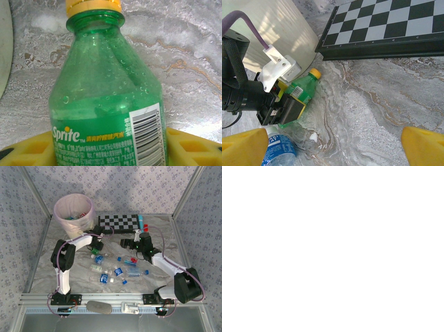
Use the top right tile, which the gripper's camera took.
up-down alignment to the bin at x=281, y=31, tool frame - 48 millimetres up
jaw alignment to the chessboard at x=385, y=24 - 109 millimetres to the right, 63 millimetres up
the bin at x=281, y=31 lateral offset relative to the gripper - 122 millimetres to the left
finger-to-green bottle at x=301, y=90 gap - 227 millimetres
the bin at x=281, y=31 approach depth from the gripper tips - 268 millimetres
